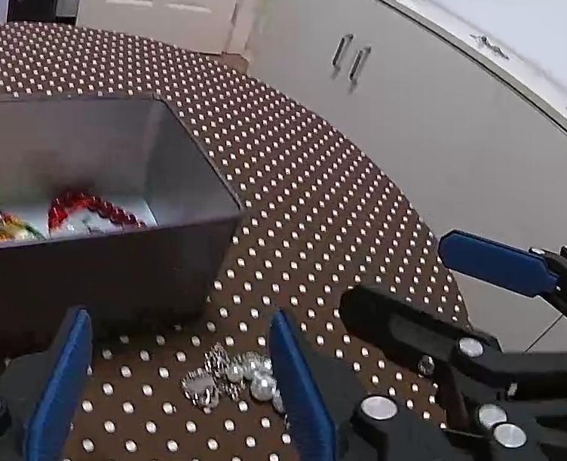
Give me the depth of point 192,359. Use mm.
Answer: Its depth is about 200 millimeters.
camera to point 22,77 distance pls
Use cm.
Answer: Roughly 31.8 centimeters.
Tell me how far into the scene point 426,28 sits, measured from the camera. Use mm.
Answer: Approximately 922 millimeters.
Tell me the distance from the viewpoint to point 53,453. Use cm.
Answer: 7.0 centimeters from the camera.
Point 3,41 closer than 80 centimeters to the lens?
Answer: yes
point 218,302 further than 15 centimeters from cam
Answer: yes
